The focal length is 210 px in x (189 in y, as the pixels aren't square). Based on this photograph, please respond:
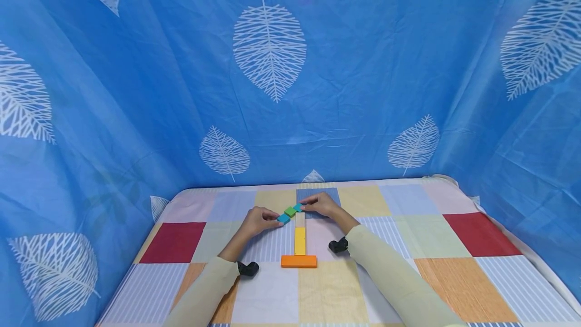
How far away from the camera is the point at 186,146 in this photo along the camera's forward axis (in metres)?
0.678

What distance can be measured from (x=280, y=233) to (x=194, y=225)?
0.275m

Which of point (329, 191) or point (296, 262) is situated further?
point (329, 191)

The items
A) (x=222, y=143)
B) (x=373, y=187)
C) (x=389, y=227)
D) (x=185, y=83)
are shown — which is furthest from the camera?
(x=373, y=187)

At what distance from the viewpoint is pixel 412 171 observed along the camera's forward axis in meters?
0.766

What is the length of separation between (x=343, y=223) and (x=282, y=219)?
7.57 inches

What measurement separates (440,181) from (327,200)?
17.09 inches

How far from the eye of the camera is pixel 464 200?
2.172 ft

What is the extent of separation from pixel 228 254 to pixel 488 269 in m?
0.611

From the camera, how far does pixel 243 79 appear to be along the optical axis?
0.531 metres

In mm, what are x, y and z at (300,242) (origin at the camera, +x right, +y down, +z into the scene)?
(33, 237, 578)

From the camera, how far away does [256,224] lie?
580 mm

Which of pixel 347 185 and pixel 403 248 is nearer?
pixel 403 248

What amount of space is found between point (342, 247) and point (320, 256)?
70mm

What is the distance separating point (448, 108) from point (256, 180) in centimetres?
65.7

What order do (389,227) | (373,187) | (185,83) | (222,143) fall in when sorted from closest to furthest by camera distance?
1. (185,83)
2. (389,227)
3. (222,143)
4. (373,187)

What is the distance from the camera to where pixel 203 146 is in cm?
67.9

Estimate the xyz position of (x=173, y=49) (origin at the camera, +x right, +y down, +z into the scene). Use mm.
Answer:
(-261, -288, 481)

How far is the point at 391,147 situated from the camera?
0.691 meters

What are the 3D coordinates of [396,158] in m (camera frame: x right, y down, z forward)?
(0.366, -0.021, 0.720)

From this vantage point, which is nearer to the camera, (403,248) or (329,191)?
(403,248)

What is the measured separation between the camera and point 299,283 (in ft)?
1.658

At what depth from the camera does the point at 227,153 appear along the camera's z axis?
70.3 centimetres
